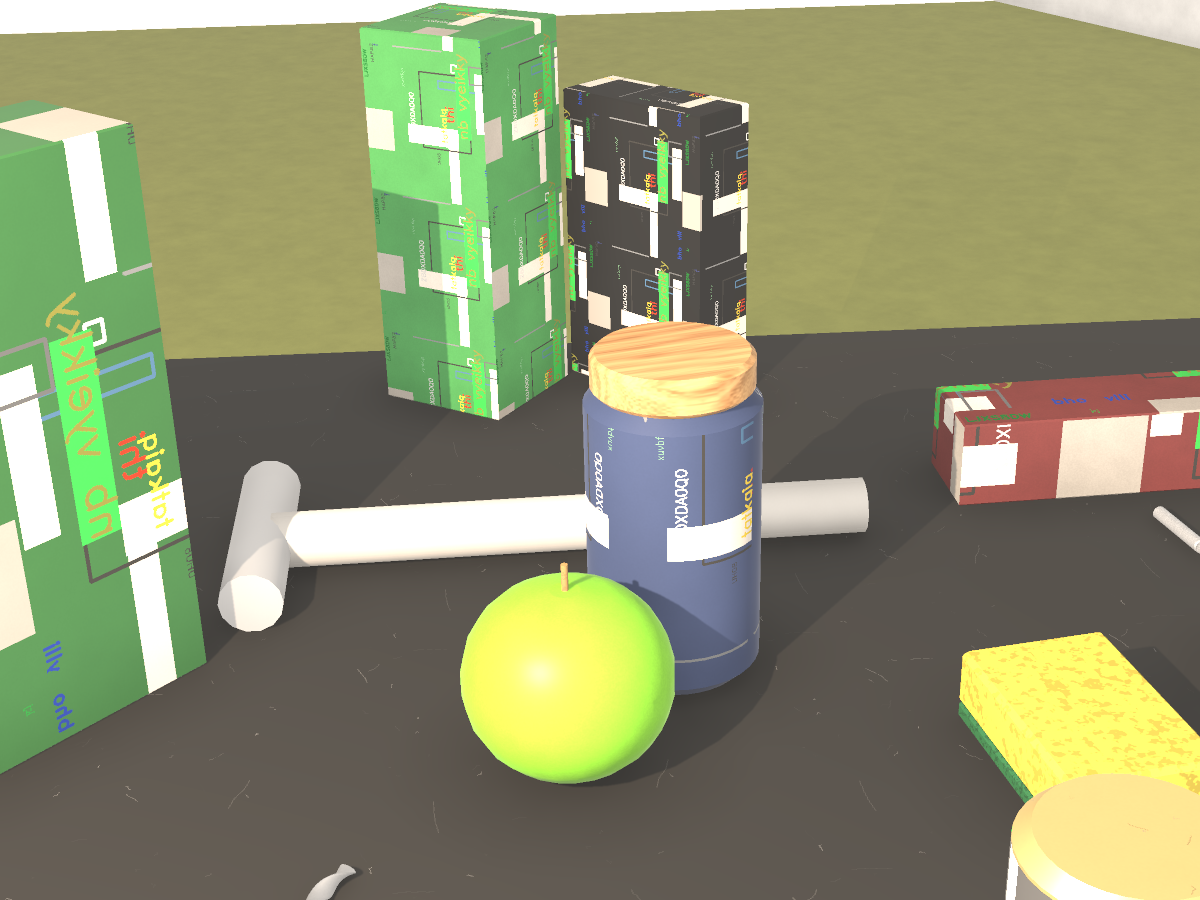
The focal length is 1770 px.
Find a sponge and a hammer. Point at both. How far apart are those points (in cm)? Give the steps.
Sponge: at (1072, 715), depth ≈ 61.8 cm
Hammer: at (451, 531), depth ≈ 77.5 cm
Difference across the image ≈ 23.7 cm
Depth difference = 77.5 − 61.8 = 15.7 cm
Distance = √(difference across the image² + depth difference²) = √(23.7² + 15.7²) = 28.4 cm
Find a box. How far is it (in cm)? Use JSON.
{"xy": [653, 208], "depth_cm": 90.0}
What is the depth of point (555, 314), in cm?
95.3
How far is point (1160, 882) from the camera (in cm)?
37.4
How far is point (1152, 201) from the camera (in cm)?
334.2
